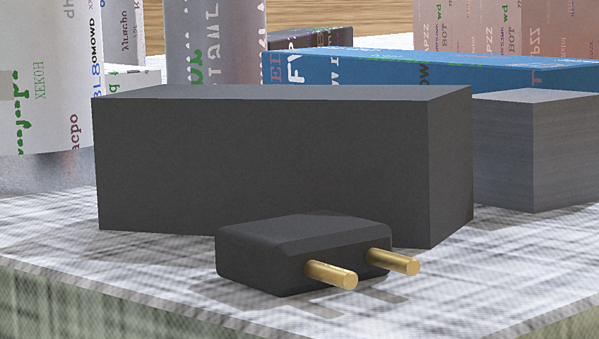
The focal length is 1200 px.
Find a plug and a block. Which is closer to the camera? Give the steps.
Plug: at (307, 253), depth: about 29.2 cm
Block: at (285, 157), depth: about 35.2 cm
Depths: 29.2 < 35.2
Closer to the camera: plug
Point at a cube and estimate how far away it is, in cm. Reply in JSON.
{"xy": [535, 149], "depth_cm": 37.9}
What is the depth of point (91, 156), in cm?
46.9
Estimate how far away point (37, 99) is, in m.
0.450
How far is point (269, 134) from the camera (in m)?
0.353
